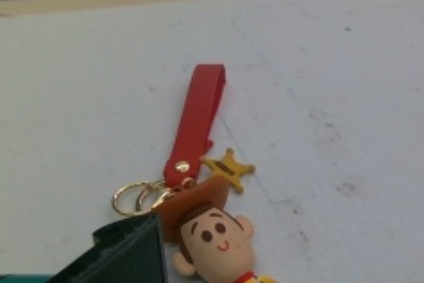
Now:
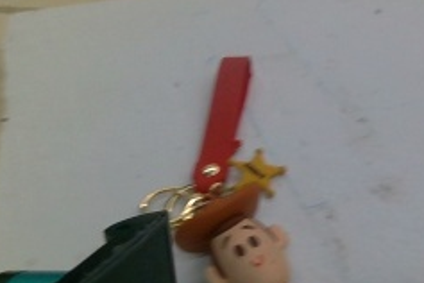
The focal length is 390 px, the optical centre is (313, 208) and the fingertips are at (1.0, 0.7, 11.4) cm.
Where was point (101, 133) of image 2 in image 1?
[74, 132]
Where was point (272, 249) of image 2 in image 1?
[239, 236]
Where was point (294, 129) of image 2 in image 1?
[264, 132]
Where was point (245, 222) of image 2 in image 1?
[214, 211]
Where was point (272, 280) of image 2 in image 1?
[238, 264]
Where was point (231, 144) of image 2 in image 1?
[203, 143]
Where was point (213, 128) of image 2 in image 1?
[185, 129]
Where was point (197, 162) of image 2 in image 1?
[169, 159]
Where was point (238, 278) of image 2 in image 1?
[205, 262]
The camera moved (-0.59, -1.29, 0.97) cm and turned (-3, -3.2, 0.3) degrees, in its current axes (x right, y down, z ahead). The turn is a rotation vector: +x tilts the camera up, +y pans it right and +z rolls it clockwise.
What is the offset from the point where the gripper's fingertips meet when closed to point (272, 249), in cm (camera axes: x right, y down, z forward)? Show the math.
In image 1: (239, 236)
Lens distortion: small
Corrected for the turn = (239, 236) rotated by (3, 3.2, -0.3) degrees = (262, 216)
Parallax in y = 216 − 249 = -33 px
Pixels from centre = 216 − 208 = 8 px
Depth = (focal length × move down − pixels from centre × move ahead) ÷ parallax = (390 × (-1.29) − 8 × 0.97) ÷ (-33) = (-503.1 − 7.76) ÷ (-33) = -510.86 ÷ (-33) = 15.5 cm
Right of the camera = (x − centre x) × depth ÷ focal length = (272 − 313) × 15.5 ÷ 390 = -1.6 cm
Down from the camera = (y − centre y) × depth ÷ focal length = (249 − 208) × 15.5 ÷ 390 = 1.6 cm
From the fingertips = (right, down, depth) − fingertips = (-1.6, 1.6, 15.5) − (1.0, 0.7, 11.4) = (-2.6, 0.9, 4.1) cm
Between the fingers? no
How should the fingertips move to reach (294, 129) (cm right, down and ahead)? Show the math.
In image 1: (264, 132)
Lens distortion: small
Corrected for the turn = (264, 132) rotated by (3, 3.2, -0.3) degrees = (285, 111)
Parallax in y = 111 − 129 = -18 px
Pixels from centre = 111 − 208 = -97 px
Depth = (focal length × move down − pixels from centre × move ahead) ÷ parallax = (390 × (-1.29) − (-97) × 0.97) ÷ (-18) = (-503.1 − (-94.09)) ÷ (-18) = -409.01 ÷ (-18) = 22.7 cm
Right of the camera = (x − centre x) × depth ÷ focal length = (294 − 313) × 22.7 ÷ 390 = -1.1 cm
Down from the camera = (y − centre y) × depth ÷ focal length = (129 − 208) × 22.7 ÷ 390 = -4.6 cm
From the fingertips = (right, down, depth) − fingertips = (-1.1, -4.6, 22.7) − (1.0, 0.7, 11.4) = (-2.1, -5.3, 11.3) cm
Between the fingers? no
